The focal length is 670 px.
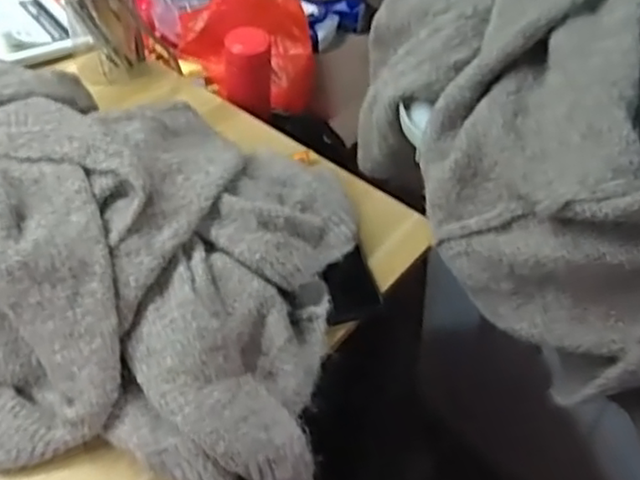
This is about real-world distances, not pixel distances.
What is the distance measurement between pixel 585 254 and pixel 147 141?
0.40m

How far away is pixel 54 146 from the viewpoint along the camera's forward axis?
58.7 centimetres

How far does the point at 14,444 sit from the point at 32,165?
235mm

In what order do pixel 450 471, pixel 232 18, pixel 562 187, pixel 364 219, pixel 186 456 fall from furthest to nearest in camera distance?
pixel 450 471, pixel 232 18, pixel 364 219, pixel 562 187, pixel 186 456

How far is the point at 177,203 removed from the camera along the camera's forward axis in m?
0.60

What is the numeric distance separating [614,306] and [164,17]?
0.76 m

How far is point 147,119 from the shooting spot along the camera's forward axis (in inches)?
25.34

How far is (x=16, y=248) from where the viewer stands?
0.54 m

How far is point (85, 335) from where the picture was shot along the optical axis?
54.1cm

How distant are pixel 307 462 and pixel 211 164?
0.28 meters

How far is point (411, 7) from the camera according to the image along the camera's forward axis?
752 millimetres

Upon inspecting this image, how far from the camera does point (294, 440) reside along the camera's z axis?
561 mm

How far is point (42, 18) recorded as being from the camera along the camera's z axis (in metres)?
0.93

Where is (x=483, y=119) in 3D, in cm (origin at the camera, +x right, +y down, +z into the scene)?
(15.4, -11.6, 63.9)

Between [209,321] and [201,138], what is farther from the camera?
[201,138]

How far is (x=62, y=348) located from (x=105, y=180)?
0.487ft

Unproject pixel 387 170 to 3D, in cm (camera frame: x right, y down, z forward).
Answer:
(7.8, -8.3, 78.6)

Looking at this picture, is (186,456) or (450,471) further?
(450,471)

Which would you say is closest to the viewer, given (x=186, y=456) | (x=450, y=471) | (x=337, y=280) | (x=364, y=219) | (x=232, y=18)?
(x=186, y=456)

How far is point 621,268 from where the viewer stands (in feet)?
1.88

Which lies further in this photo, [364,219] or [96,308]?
[364,219]

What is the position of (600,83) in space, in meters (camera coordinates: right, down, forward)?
(0.234, -0.133, 0.568)

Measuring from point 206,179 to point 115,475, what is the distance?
263 millimetres
